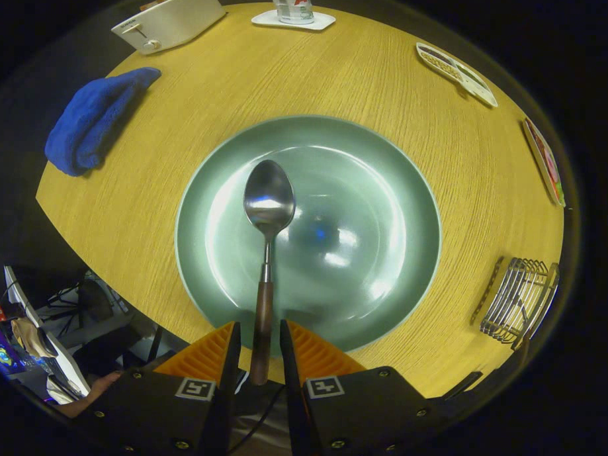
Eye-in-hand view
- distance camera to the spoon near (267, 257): 15.9 cm
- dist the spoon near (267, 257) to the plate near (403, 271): 11.3 cm
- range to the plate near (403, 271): 16.5 cm
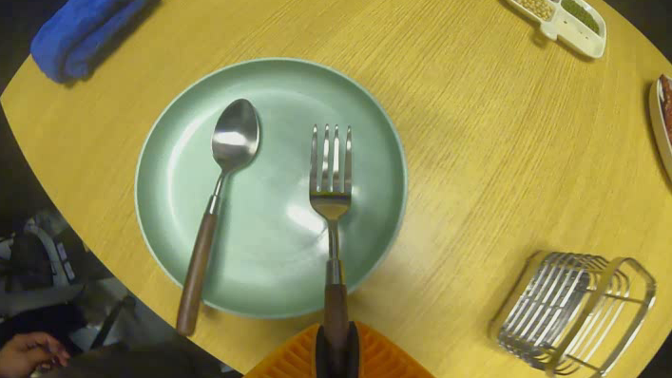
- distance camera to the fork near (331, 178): 21.3 cm
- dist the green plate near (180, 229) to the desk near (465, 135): 25.5 cm
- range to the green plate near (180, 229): 23.1 cm
